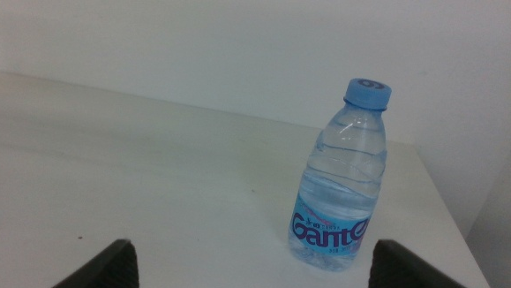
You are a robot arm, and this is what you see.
Input: Would a sleeve tailored to the bottle seen at (342, 175) be too loose on the blue cap seen at (368, 94)?
Output: yes
Input: Turning the photo upside down by spinning it 180 degrees, on which side would the bottle seen at (342, 175) appear, left or right?
Output: left
Input: Would the bottle seen at (342, 175) have to move rightward in the picture to reach its centre?
Output: no
Input: Moving sideways, through which edge could the blue cap seen at (368, 94) leave the frame after the shorter trip: right or left?
Output: right
Input: Would the bottle seen at (342, 175) slide through a gap that the blue cap seen at (368, 94) only barely fits through?
Output: no
